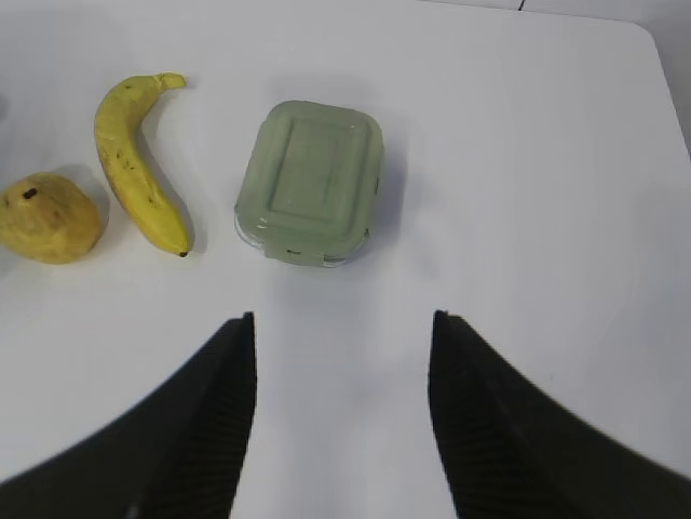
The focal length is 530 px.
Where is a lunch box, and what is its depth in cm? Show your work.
Pixel: (310, 178)
Edges: (247, 170), (374, 198)
Apparent size = sqrt((374 - 247)^2 + (198 - 170)^2) = 130 px
True size: about 10.3 cm
Depth = focal length * true size / apparent size = 530 * 10.3 / 130 = 42.0 cm
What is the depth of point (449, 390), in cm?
10.4
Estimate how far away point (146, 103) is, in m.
0.490
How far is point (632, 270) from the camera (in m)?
0.461
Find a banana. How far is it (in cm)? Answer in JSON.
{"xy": [139, 159], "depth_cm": 44.4}
